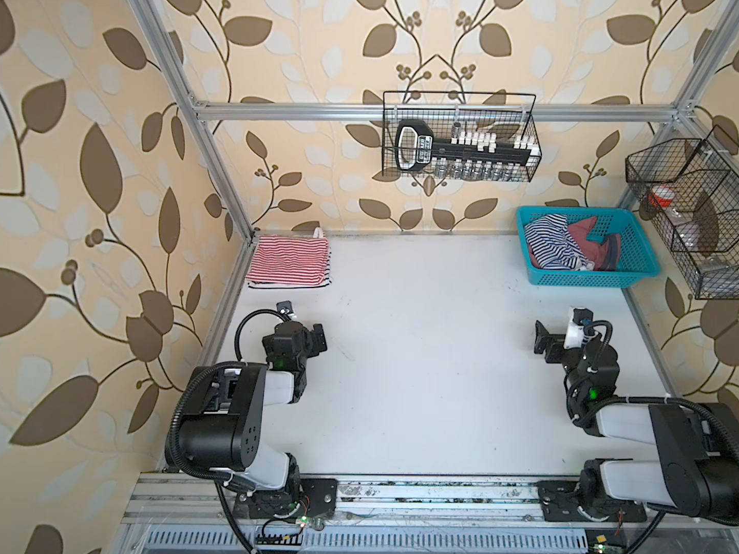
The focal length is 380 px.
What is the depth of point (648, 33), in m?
0.809
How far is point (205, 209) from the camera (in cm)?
103.5
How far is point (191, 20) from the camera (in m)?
0.799
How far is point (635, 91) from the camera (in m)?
0.909
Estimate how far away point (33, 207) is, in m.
0.557
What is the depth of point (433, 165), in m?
0.886
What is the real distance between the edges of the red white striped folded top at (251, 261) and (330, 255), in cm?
23.3
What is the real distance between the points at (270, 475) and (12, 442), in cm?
35.4
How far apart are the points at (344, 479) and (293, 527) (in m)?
0.123
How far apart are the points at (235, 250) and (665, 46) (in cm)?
127.8
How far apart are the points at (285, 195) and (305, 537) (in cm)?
88.0
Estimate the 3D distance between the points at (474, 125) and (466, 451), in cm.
77.5
